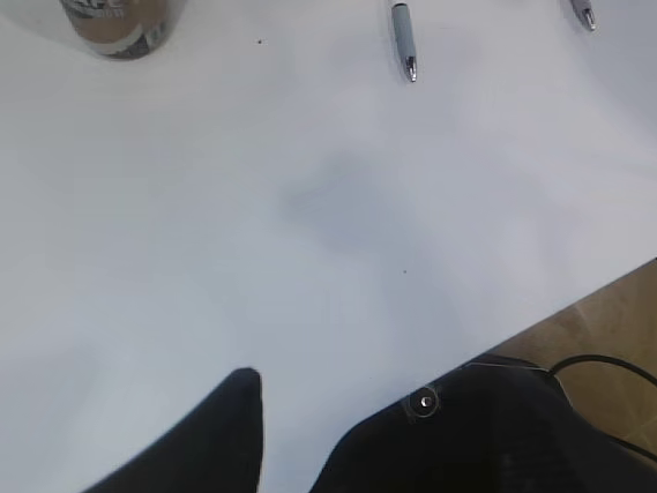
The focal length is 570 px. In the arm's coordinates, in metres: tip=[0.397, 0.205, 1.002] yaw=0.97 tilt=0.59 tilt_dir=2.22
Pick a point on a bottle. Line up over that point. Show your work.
Bottle: at (121, 29)
Going straight down, the gripper lands at: (295, 381)
Offset right in the picture ≈ -0.107 m
Offset up in the picture ≈ 0.193 m
Picture right, in the arm's axes = (cos(yaw), sin(yaw)) = (cos(0.97), sin(0.97)) = (0.565, 0.825)
Picture up, in the arm's axes = (-sin(yaw), cos(yaw)) = (-0.825, 0.565)
Move = offset right * picture right + offset up * picture up = -0.107 * (0.565, 0.825) + 0.193 * (-0.825, 0.565) = (-0.220, 0.021) m
New position = tip + move = (0.397, 0.205) + (-0.220, 0.021) = (0.177, 0.226) m
Length of the move = sqrt((-0.220)^2 + 0.021^2) = 0.221 m
Lined up before the move (within 0.02 m)? 0.221 >= 0.02, so no
